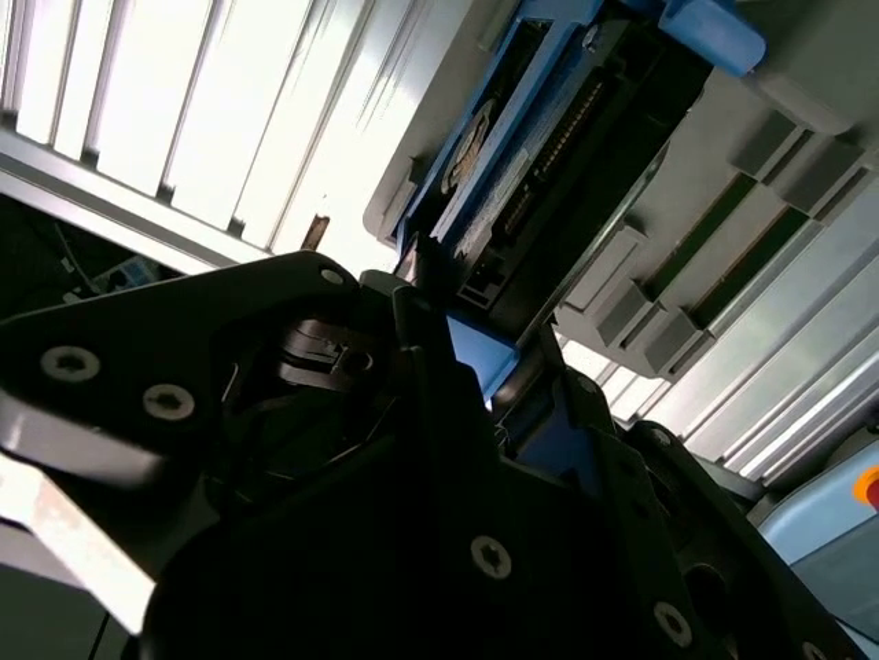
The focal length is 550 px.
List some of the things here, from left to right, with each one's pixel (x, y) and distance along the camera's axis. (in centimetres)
blue plastic holder: [493, 359]; 12.8 cm
blue plastic holder: [713, 29]; 10.2 cm
red emergency stop button: [865, 490]; 34.0 cm

